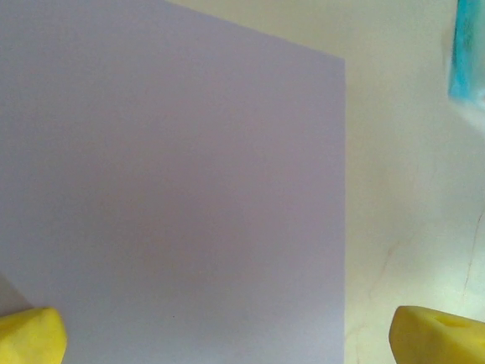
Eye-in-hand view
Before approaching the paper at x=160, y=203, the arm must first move 21 mm left and 24 mm up.
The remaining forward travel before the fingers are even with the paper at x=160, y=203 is 30 mm.
